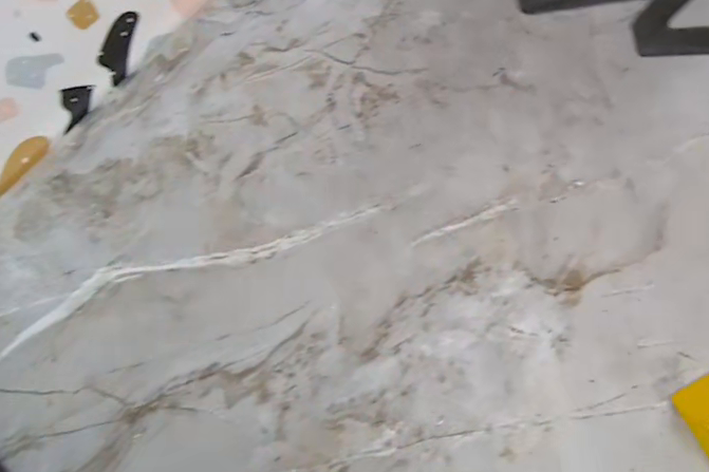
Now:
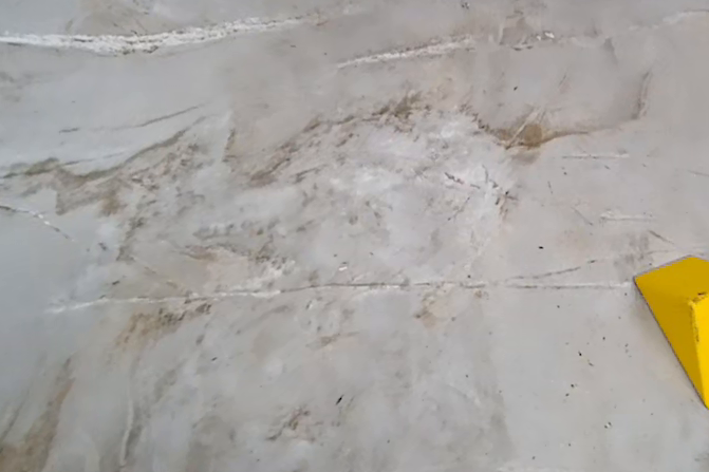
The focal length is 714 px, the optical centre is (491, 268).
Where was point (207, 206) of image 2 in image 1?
[332, 384]
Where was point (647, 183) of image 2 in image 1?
[673, 308]
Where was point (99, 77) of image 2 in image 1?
[237, 287]
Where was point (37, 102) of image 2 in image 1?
[197, 317]
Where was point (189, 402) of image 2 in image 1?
out of view
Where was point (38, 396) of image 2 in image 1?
out of view
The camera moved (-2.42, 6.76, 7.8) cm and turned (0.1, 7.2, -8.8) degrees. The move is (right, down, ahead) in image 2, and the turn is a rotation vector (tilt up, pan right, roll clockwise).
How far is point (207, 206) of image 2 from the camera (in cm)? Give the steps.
Same point in image 1: (332, 384)
Lens distortion: small, but non-square pixels can throw off triangulation
Depth by eye ≈ 30.1 cm
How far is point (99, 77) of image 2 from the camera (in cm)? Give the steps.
Same point in image 1: (237, 287)
Lens distortion: small, but non-square pixels can throw off triangulation
Depth by eye ≈ 33.4 cm
